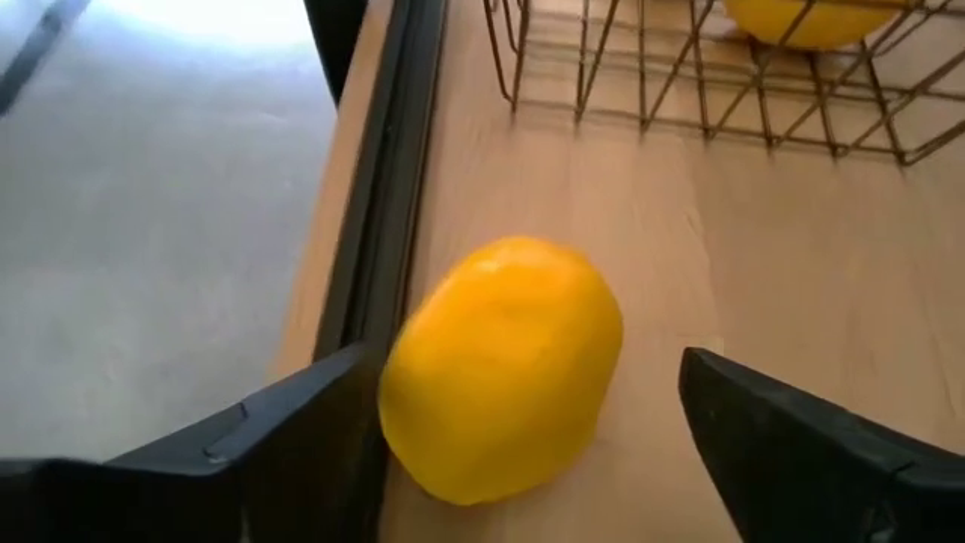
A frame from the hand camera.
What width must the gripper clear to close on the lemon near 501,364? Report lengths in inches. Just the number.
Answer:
1.9
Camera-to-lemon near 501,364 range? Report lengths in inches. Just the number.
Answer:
3.9
